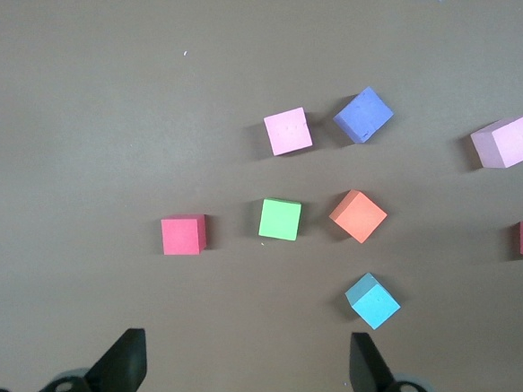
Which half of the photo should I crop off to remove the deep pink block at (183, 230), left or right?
Left.

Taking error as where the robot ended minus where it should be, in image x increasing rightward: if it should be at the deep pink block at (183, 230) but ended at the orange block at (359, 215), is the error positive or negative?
Positive.

